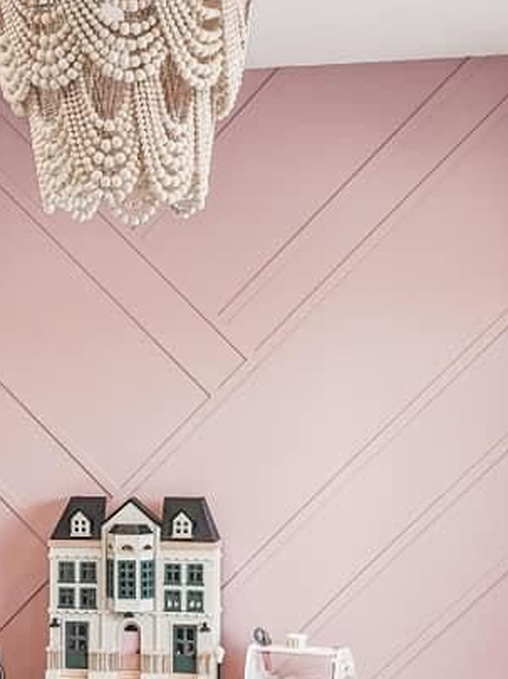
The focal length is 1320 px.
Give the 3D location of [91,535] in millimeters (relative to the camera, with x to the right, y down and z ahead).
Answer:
(-598, 722, 4795)

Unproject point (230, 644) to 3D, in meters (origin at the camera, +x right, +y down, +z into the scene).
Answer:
(-0.09, 1.15, 4.90)

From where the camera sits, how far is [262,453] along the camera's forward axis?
16.1 ft

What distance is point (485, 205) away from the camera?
483 centimetres

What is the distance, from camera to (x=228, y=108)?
2.95 m

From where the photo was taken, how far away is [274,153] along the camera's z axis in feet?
16.2

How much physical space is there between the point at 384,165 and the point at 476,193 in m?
0.35

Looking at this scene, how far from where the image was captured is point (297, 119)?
4936 millimetres

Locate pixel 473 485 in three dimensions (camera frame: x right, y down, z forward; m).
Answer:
(0.80, 0.53, 4.80)

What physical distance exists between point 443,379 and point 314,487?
615mm

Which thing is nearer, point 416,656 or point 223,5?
point 223,5

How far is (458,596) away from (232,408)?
108 cm

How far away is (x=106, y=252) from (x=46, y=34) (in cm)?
236

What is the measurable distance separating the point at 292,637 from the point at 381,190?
1.65m

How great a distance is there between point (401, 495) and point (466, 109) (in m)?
1.41

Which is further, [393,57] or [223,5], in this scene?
[393,57]

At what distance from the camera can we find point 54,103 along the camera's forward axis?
2.73m

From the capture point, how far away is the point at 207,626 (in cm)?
475

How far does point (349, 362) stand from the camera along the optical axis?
489 cm

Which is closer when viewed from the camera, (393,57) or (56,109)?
(56,109)

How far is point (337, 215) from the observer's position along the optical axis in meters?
4.90
